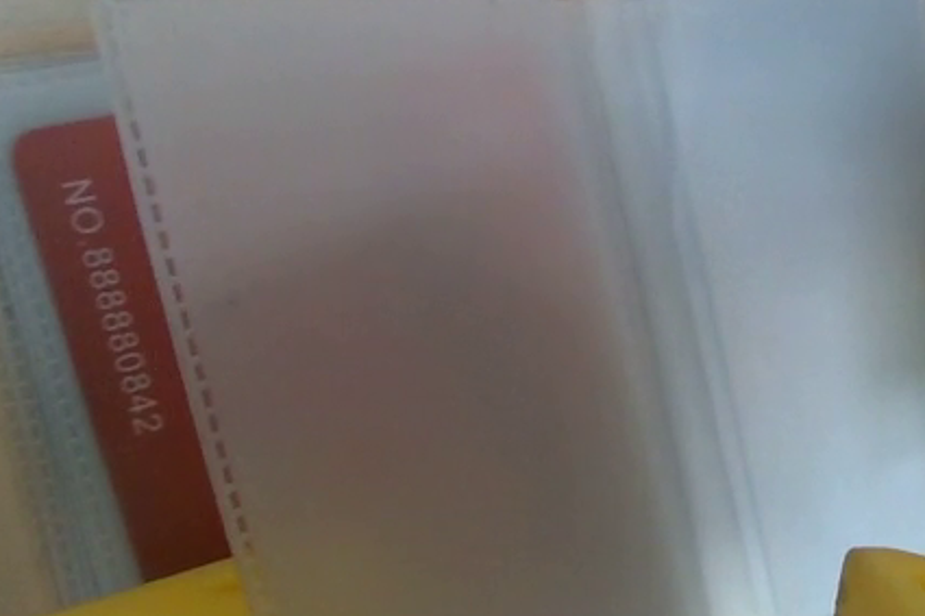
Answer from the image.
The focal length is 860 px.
Input: How far up or down in the gripper frame must the TCP shift to be aligned with the frosted sleeve @ (412, 351)?
Output: A correction of 3.3 cm up.
Input: What's the sideways correction so the jaws line up with the frosted sleeve @ (412, 351)?
Output: Best guess: 1.6 cm to the left.
